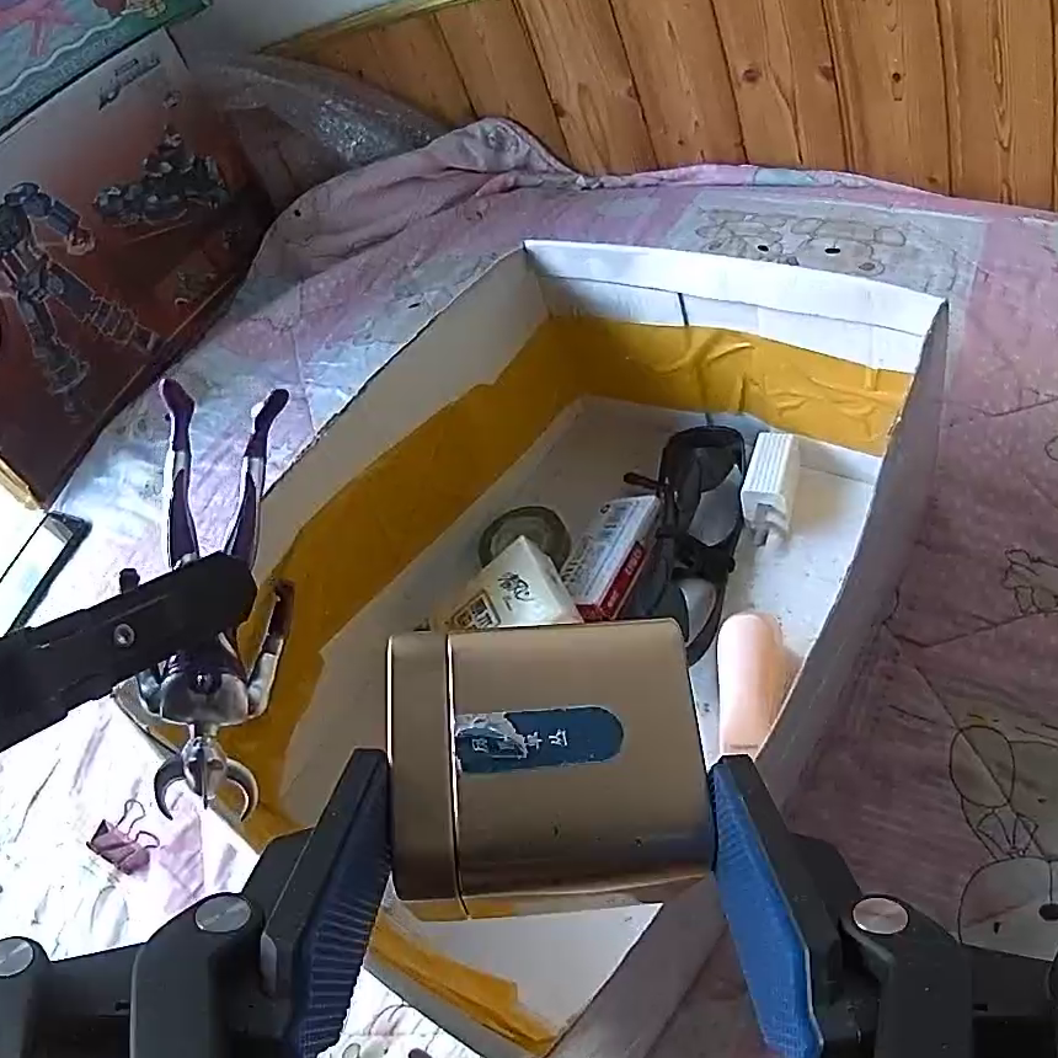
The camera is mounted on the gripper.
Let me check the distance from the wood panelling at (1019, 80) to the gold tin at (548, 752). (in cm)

approx 60.4cm

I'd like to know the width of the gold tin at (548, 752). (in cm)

About 5.1cm across.

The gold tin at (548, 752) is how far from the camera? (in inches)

Somewhere near 4.7in.

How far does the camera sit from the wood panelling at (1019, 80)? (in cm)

The wood panelling at (1019, 80) sits about 40.0cm away.

